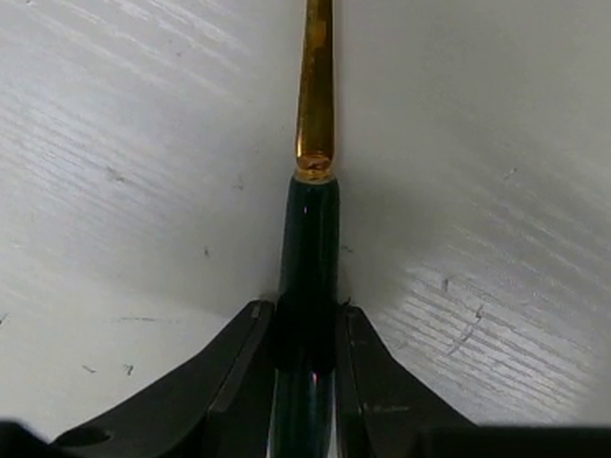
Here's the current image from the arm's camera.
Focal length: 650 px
Please tell me the depth of the spot at pixel (x=511, y=333) as seen from the camera.
(1) 15 centimetres
(2) 54 centimetres
(3) 29 centimetres
1
Depth reading at the spot at pixel (x=499, y=249)?
(1) 10 centimetres
(2) 14 centimetres
(3) 21 centimetres
2
In this image, is the spot at pixel (x=583, y=252) over 9 centimetres away from the camera?
(1) No
(2) Yes
2
How far away does the spot at pixel (x=555, y=397) sit from the point where this was shot?
(1) 33 centimetres
(2) 16 centimetres
2
I want to know how far the spot at pixel (x=486, y=351) is from the camera.
(1) 15 centimetres
(2) 10 centimetres
(3) 36 centimetres
(4) 23 centimetres
1
